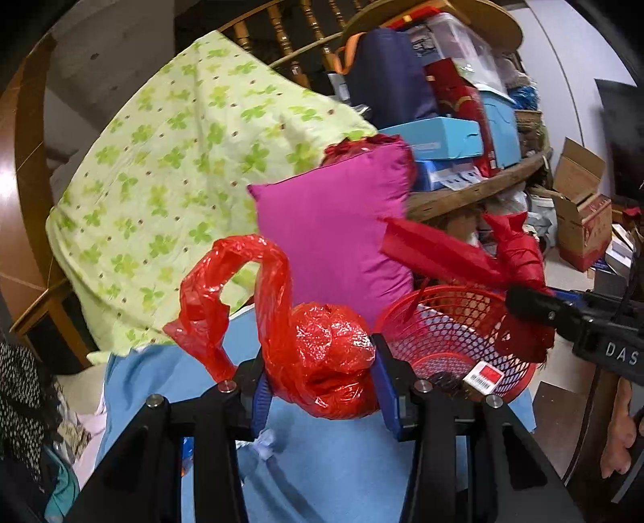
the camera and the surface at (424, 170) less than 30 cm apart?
no
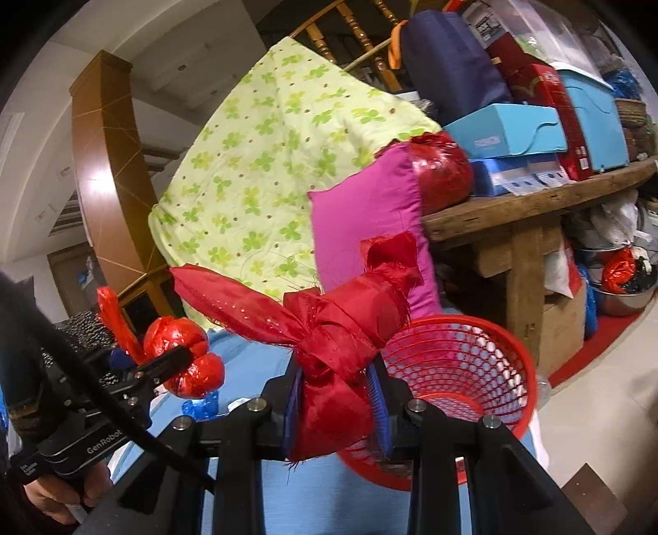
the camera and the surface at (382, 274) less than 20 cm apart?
yes
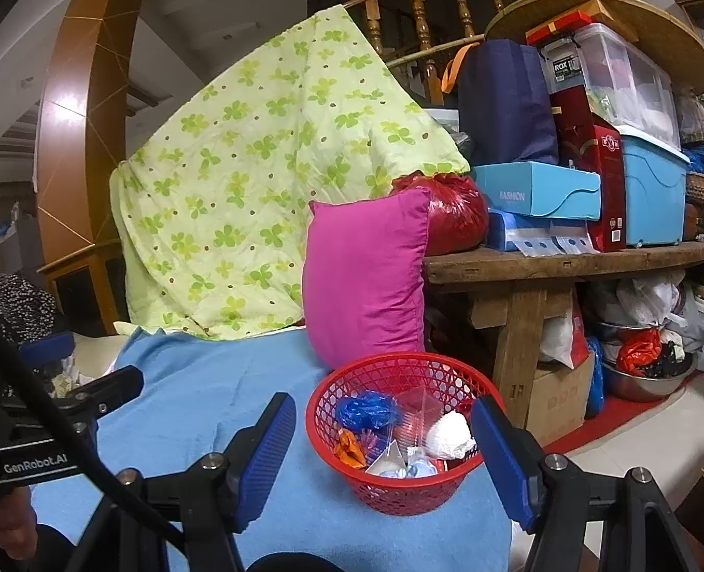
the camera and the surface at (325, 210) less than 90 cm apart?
yes
